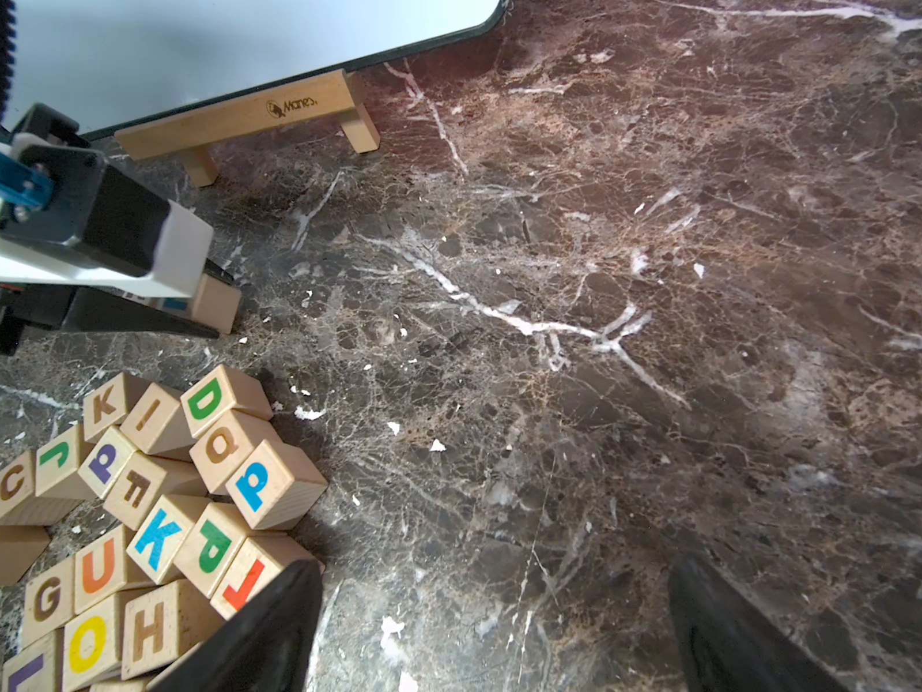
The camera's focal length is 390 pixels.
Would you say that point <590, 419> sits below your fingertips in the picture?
no
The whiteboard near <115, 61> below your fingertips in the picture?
no
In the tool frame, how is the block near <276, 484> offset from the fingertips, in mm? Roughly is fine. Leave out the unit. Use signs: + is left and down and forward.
(+104, +48, +79)
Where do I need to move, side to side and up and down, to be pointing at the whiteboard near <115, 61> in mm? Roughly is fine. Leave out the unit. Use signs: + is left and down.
(+262, -139)
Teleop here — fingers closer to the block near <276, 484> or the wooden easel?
block
